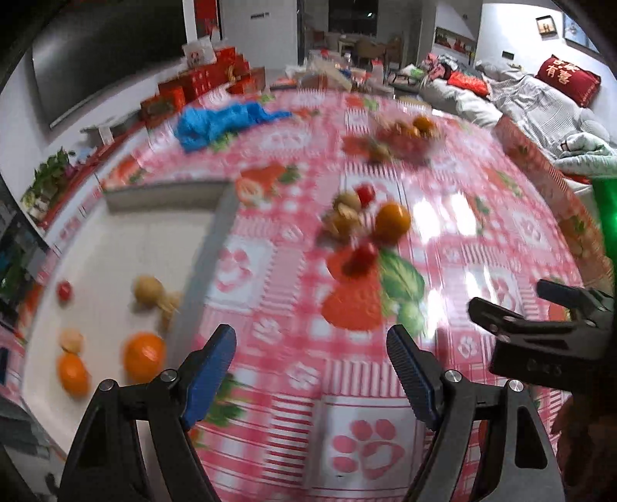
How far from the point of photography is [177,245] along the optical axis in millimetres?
205

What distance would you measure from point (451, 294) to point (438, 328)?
0.036 m

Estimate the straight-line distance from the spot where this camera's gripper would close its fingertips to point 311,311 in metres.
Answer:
0.043

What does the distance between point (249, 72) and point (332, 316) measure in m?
2.845

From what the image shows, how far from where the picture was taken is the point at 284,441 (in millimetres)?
120

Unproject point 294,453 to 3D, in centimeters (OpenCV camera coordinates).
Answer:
(-1.0, 11.8, 11.5)

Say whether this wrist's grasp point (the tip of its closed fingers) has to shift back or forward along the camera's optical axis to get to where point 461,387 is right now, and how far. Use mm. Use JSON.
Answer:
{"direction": "back", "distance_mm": 69}

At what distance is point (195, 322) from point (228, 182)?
135 mm

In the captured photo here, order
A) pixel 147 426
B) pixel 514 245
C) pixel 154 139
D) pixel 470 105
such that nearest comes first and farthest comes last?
pixel 147 426 < pixel 514 245 < pixel 154 139 < pixel 470 105

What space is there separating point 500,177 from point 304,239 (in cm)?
38.7

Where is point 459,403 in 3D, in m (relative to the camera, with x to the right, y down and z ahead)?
(0.047, 0.044, 0.055)

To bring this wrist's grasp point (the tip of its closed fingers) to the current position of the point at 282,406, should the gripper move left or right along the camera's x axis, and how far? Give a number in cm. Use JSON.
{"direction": "left", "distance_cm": 1.8}

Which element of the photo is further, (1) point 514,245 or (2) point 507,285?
(1) point 514,245

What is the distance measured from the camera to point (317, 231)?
0.717ft

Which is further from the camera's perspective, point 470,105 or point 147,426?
point 470,105

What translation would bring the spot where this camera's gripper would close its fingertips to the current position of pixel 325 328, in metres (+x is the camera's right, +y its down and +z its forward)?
(0.011, 0.011, 0.035)

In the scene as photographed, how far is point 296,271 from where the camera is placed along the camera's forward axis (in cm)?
19.3

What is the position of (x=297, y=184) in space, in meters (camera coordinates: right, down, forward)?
(-0.016, -0.091, 0.262)

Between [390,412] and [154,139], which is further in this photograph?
[154,139]

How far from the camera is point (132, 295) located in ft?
0.566

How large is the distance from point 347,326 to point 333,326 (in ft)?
0.034

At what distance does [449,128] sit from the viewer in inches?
16.39

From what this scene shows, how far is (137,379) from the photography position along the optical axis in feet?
0.361

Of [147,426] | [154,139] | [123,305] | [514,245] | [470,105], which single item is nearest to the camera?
[147,426]

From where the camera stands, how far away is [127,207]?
0.236 metres

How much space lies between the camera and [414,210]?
239 millimetres

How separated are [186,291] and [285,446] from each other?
0.392 feet
